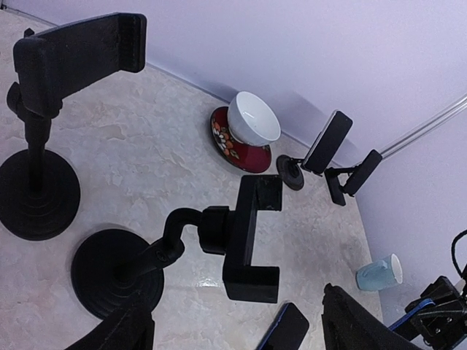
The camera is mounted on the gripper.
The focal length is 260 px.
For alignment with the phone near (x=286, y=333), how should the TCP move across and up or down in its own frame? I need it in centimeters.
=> right 8.5 cm, down 30.6 cm
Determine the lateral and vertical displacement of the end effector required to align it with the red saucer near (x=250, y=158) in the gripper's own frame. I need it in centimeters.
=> right 3.4 cm, down 11.0 cm
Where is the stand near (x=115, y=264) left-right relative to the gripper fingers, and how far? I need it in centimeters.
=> left 13.3 cm
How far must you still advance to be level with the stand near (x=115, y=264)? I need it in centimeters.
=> 12.5 cm
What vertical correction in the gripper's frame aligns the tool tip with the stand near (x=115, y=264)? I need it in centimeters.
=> down 11.4 cm
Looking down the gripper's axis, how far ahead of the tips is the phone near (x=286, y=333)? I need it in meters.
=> 0.150 m
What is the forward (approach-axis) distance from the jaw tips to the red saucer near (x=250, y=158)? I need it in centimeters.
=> 41.8 cm
